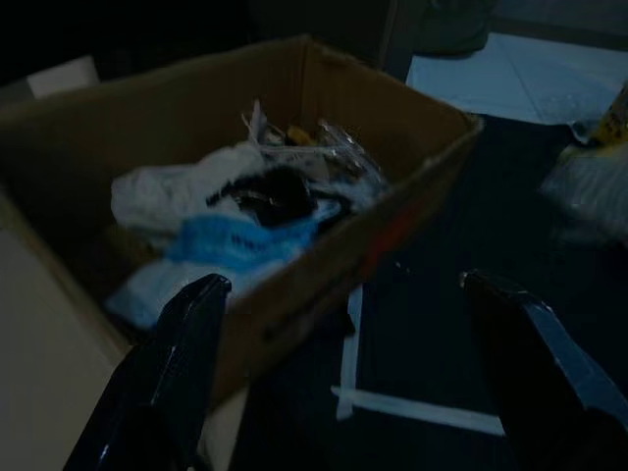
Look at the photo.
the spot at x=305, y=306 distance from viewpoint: 382 millimetres
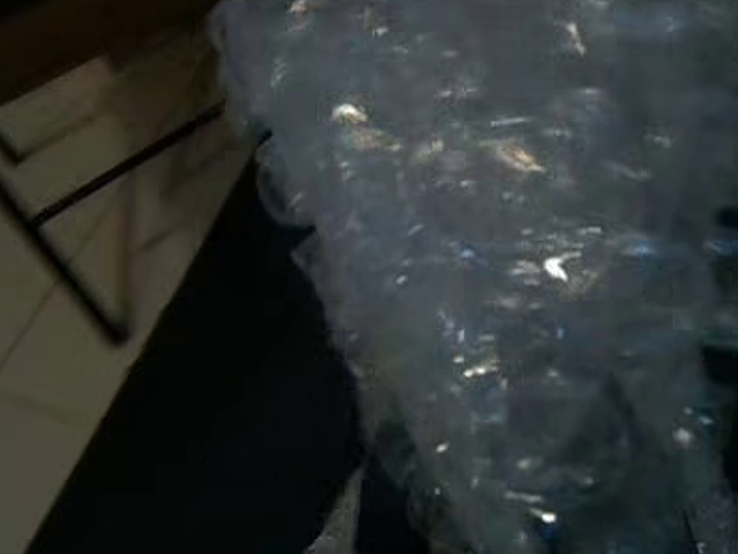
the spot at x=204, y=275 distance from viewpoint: 968 millimetres
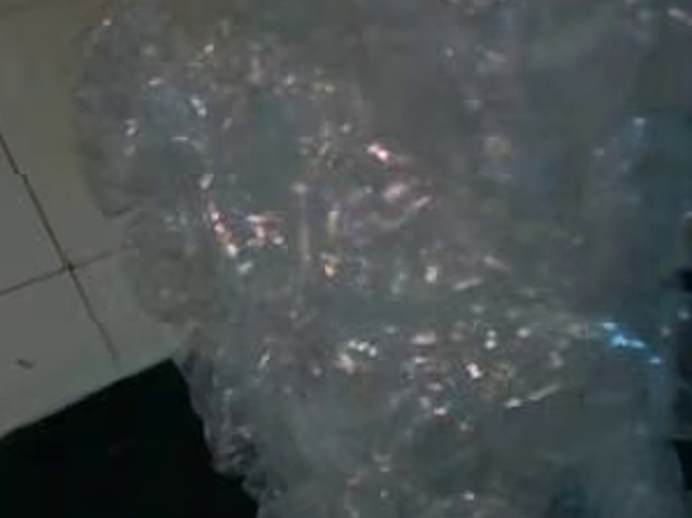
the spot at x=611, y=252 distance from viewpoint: 82 millimetres
